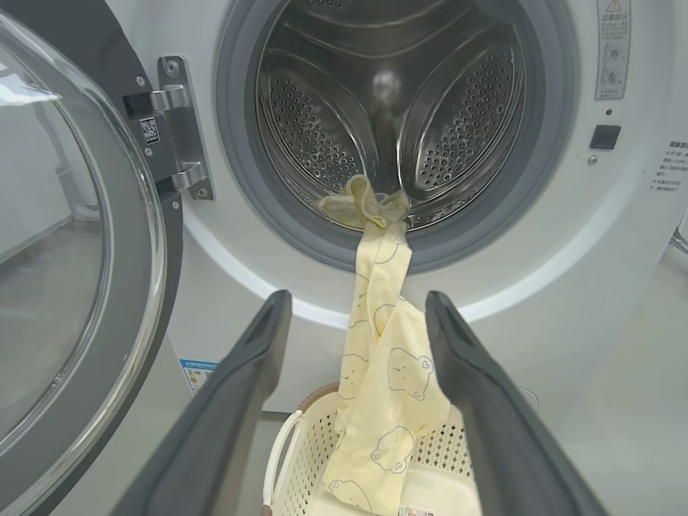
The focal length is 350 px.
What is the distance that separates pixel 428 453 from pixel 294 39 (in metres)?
0.563

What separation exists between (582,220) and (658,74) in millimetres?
144

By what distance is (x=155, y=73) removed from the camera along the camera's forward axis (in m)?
0.322

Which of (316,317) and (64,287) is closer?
(64,287)

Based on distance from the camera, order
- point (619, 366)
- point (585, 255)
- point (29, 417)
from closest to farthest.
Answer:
point (29, 417) → point (585, 255) → point (619, 366)

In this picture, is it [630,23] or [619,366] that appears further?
[619,366]

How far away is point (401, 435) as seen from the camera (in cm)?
45.3

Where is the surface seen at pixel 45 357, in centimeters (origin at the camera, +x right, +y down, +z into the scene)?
(-22.8, 7.6, 26.6)

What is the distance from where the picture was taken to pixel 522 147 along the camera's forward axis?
1.105 feet

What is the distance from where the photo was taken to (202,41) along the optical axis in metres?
0.309

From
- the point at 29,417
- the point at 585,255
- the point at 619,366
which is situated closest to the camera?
the point at 29,417

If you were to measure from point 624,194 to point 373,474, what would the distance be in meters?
0.437

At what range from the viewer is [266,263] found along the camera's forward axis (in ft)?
1.442

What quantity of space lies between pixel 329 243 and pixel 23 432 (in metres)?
0.304

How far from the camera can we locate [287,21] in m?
0.332

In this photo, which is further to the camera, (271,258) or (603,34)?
(271,258)

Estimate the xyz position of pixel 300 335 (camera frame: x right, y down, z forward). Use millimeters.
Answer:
(-58, 104, 472)

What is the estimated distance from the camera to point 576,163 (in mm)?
326

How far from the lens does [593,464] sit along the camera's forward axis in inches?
20.08

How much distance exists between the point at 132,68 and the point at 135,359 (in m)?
0.227

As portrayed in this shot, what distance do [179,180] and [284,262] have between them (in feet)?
0.496

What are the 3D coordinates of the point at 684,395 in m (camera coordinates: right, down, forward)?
(0.636, 0.258, 0.605)

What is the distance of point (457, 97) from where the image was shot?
36.2cm
